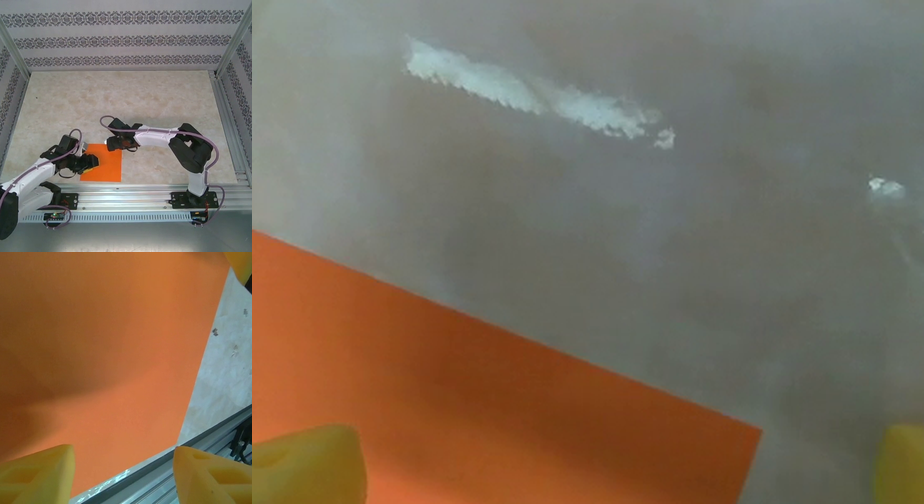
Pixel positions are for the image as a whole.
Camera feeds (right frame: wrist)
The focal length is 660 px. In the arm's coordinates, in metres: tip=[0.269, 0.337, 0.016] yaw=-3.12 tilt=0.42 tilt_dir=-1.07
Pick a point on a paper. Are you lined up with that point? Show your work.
Paper: at (419, 436)
Spot straight below the gripper: (631, 435)
Offset right in the picture ≈ -0.036 m
Offset up in the picture ≈ -0.003 m
Picture right, in the arm's axes = (cos(yaw), sin(yaw)) = (cos(-3.12), sin(-3.12)) = (-1.000, -0.022)
Picture up, in the arm's axes = (-sin(yaw), cos(yaw)) = (0.022, -1.000)
Move = offset right × picture right + offset up × picture up = -0.036 × (-1.000, -0.022) + (-0.003) × (0.022, -1.000) = (0.036, 0.004) m
Goal = tip + move = (0.269, 0.337) + (0.036, 0.004) = (0.305, 0.341) m
Length of the move = √(0.036² + 0.004²) = 0.036 m
Lined up (within 0.02 m)? 0.036 ≥ 0.02, so no
